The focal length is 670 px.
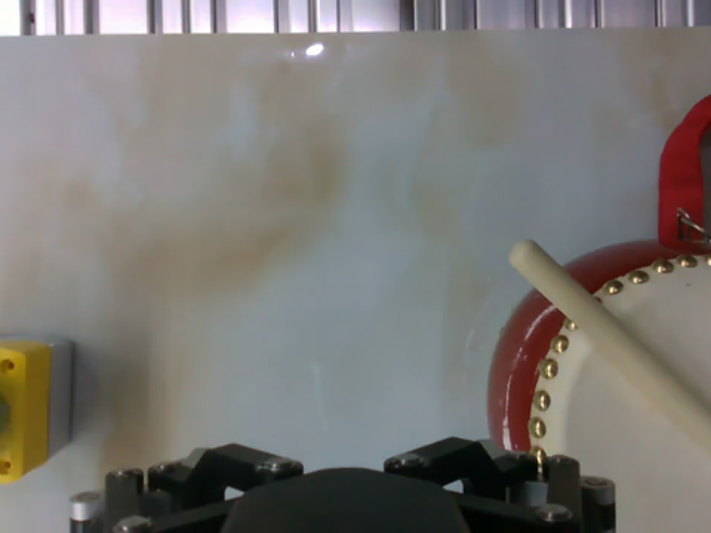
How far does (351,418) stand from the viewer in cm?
41.7

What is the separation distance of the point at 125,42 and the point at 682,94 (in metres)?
0.348

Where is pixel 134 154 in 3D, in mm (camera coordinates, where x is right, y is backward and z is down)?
(-137, -414, -69)

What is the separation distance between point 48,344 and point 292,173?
0.566ft

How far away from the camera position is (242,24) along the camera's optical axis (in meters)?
0.418

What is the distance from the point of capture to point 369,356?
0.417m

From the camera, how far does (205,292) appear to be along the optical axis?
41.6 cm

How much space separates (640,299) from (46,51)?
368mm

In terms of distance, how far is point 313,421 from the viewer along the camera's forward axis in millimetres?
417

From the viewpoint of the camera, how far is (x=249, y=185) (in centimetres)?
41.6

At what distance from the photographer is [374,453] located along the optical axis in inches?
16.44

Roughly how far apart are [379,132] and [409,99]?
27 mm

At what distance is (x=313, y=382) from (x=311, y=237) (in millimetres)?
90

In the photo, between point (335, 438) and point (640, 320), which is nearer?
point (640, 320)

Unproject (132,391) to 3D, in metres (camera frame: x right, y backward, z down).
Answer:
(-0.138, -0.415, 0.077)

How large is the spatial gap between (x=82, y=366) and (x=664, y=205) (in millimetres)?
371

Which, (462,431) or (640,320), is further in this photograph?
(462,431)

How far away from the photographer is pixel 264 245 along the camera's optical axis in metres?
0.416

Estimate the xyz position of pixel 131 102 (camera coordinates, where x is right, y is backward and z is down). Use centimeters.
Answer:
(-13.9, -41.4, -10.1)

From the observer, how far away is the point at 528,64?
0.418 m
